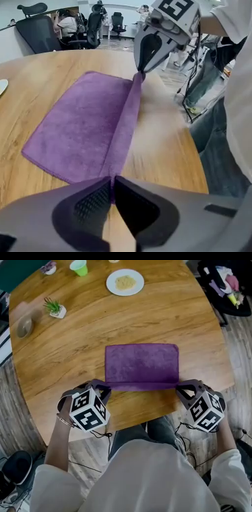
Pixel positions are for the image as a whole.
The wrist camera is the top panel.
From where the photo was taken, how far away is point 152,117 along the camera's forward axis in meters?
0.220

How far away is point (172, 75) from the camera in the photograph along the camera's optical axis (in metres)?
2.196

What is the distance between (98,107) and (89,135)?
0.067m

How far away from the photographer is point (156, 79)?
0.327 metres

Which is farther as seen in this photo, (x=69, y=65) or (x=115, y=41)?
(x=115, y=41)

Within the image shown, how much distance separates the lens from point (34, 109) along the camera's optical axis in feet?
0.550

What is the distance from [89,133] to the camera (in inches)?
6.52

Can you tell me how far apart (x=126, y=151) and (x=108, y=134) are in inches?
1.70

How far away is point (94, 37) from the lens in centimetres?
151.6

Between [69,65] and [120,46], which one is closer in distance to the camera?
[69,65]

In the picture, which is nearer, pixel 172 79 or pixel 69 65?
pixel 69 65

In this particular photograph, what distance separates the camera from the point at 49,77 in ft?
0.777

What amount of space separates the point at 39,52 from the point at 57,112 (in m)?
1.145

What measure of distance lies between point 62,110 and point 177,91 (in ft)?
6.700

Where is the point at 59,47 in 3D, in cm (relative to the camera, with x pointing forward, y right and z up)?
(92.8, -81.7, 101.6)

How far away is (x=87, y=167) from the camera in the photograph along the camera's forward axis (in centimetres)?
13.5

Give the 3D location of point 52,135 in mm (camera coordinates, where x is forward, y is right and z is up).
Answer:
(147, -127, -16)
